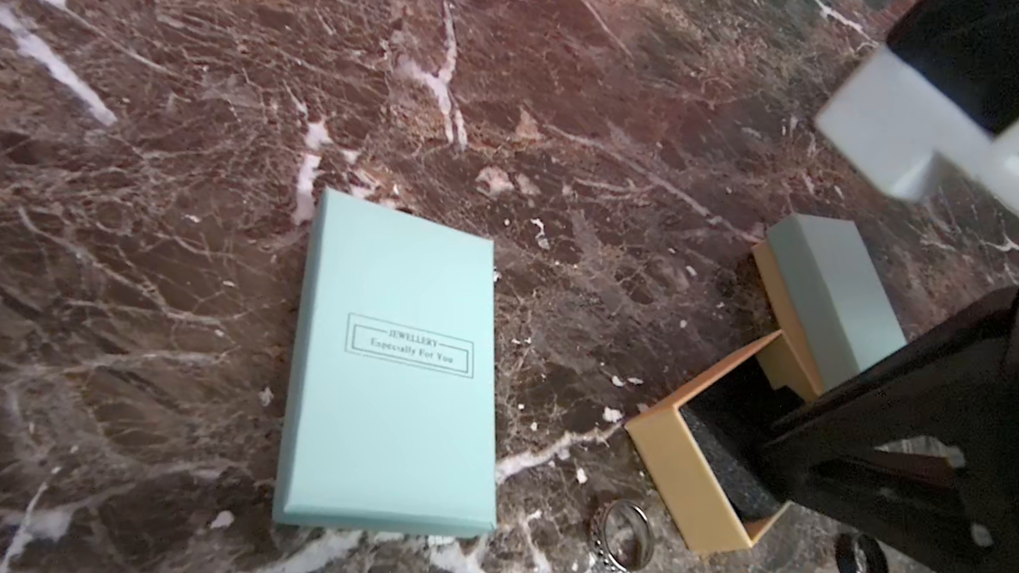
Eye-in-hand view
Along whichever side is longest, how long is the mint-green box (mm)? 81
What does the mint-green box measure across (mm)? 52
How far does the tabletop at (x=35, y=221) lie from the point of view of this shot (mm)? 144
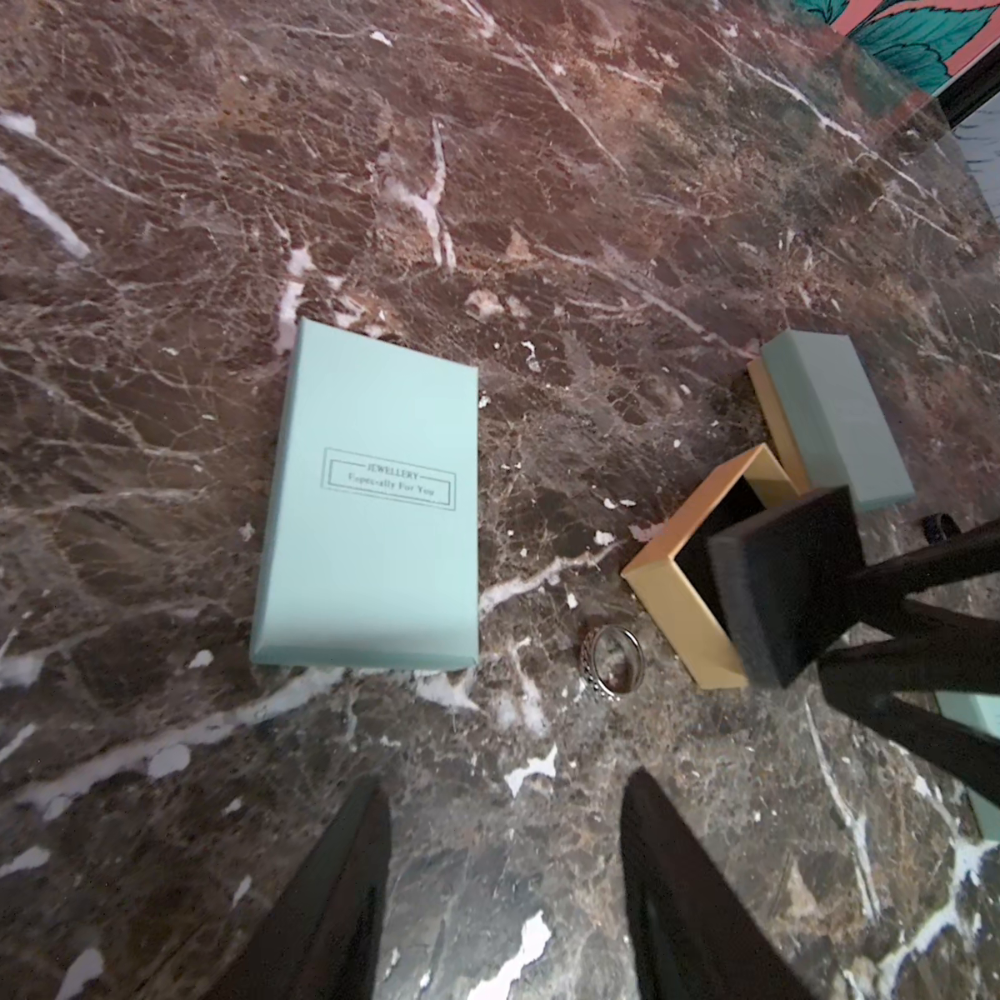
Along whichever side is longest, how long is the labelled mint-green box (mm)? 80
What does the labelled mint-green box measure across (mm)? 51
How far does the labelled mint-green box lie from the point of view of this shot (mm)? 137
